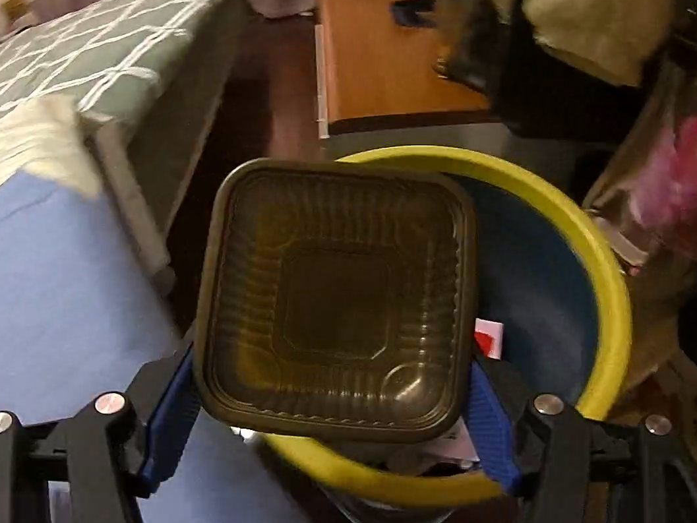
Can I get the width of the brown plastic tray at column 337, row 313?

6.7 cm

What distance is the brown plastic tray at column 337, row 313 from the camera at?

9.9 cm

